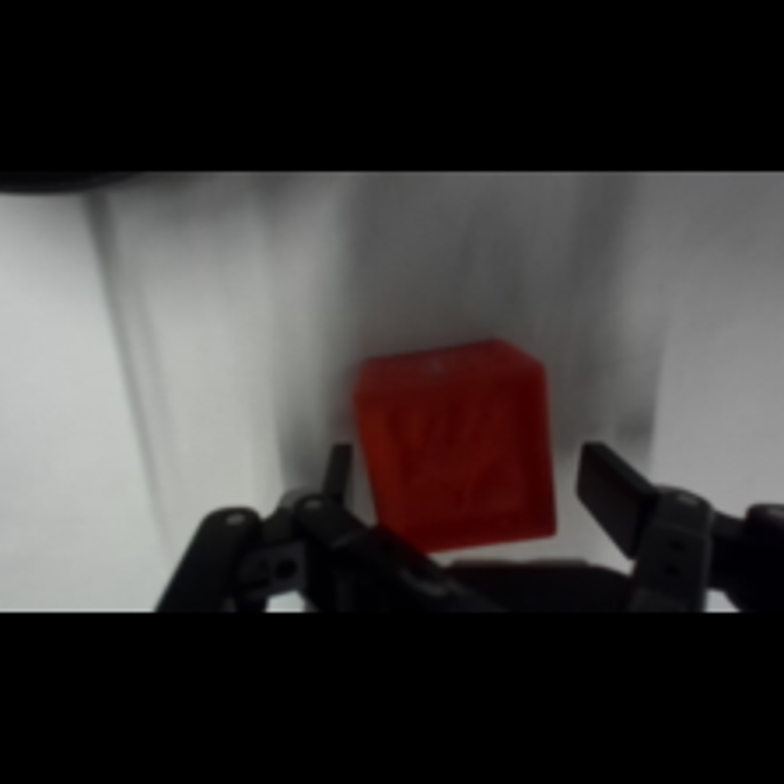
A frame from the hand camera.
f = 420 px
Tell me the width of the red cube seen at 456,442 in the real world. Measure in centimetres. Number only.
5.6
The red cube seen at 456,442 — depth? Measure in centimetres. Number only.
13.4
